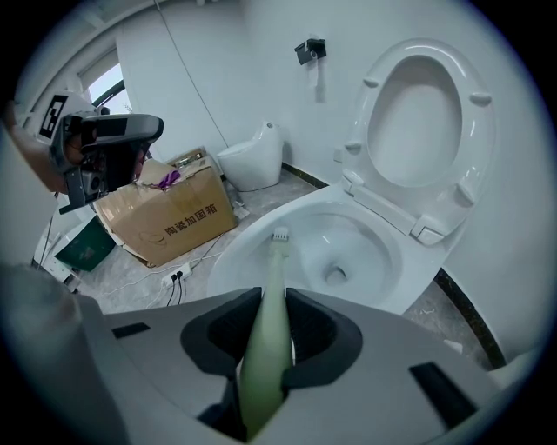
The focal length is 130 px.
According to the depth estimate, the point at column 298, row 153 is 121.6 cm from the camera.
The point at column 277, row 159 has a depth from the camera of 116.7 cm.
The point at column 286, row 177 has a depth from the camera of 145.8 cm.
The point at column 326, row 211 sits 37.8 cm from the camera.
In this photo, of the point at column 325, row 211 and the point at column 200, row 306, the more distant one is the point at column 325, row 211.
